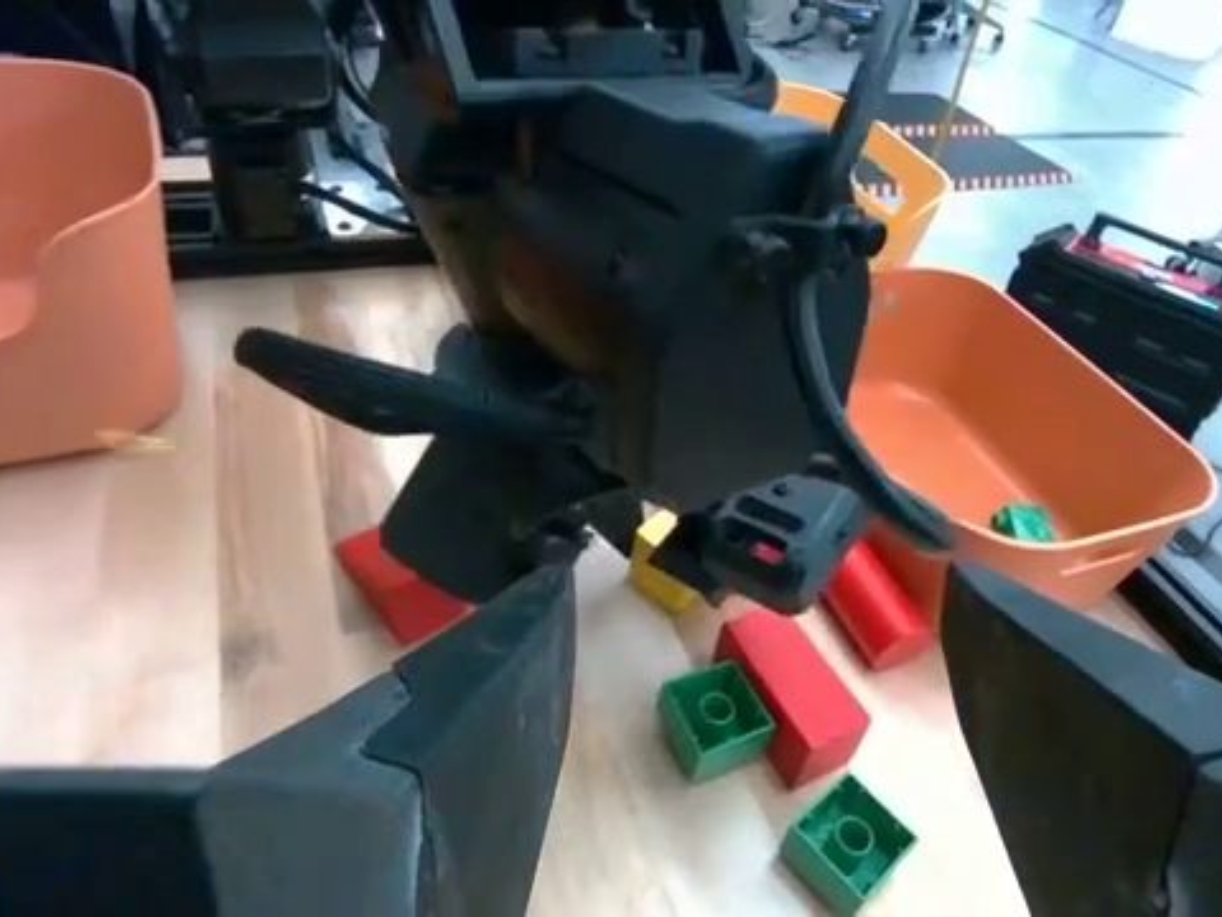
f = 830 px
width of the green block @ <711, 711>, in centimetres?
About 3.7 cm
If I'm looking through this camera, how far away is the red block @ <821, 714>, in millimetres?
About 299 mm
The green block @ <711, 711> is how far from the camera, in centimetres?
About 31.2 cm
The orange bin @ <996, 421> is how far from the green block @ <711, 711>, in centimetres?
About 25.9 cm
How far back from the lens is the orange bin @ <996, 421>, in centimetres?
About 46.9 cm
